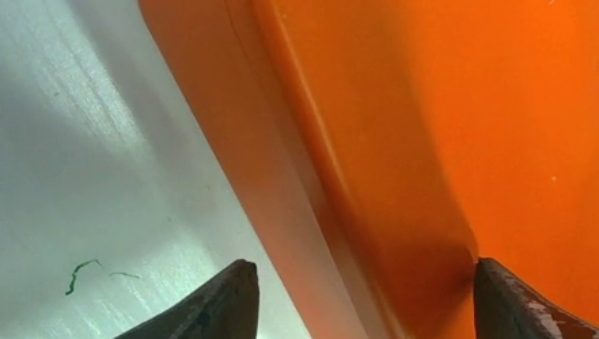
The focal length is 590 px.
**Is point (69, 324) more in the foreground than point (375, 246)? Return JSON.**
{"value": false}

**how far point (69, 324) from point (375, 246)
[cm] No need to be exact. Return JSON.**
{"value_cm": 8}

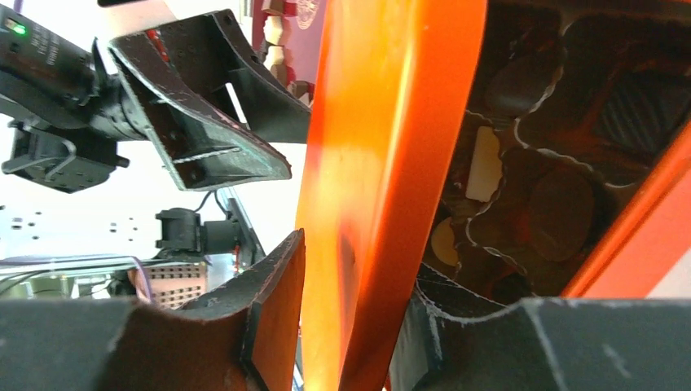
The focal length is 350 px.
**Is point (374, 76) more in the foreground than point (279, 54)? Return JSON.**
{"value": true}

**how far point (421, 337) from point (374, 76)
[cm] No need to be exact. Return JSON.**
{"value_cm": 6}

